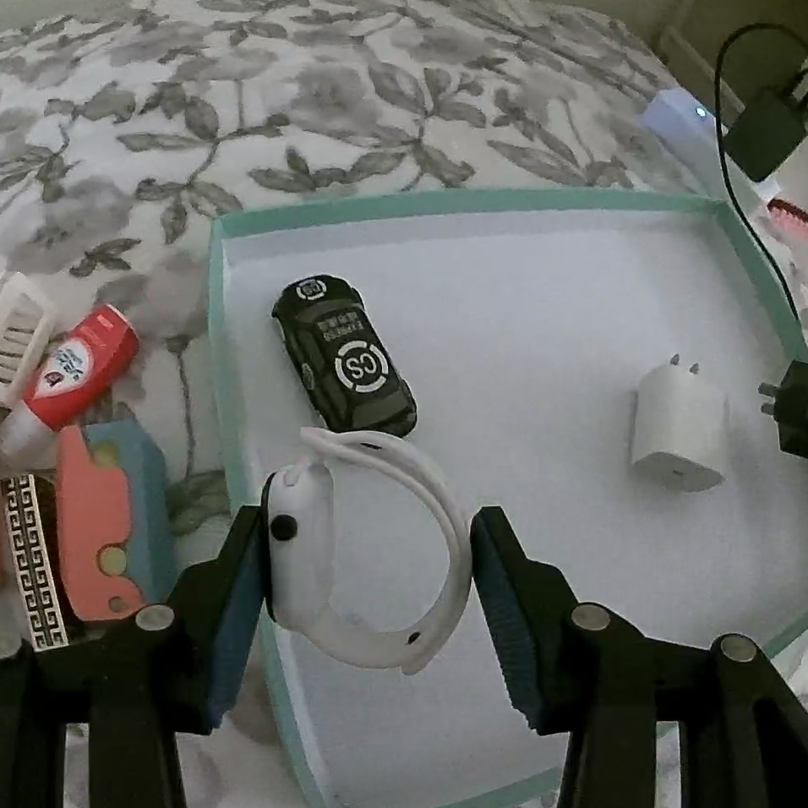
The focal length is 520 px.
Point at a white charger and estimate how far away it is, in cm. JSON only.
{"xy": [678, 433], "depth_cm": 17.9}
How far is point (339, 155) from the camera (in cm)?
25.7
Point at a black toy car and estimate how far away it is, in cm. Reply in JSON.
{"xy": [343, 354], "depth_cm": 17.5}
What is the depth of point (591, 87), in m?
0.326
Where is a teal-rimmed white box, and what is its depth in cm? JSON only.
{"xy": [800, 346], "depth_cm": 21.4}
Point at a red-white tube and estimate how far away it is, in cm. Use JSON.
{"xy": [73, 373], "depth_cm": 17.6}
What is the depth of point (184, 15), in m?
0.317
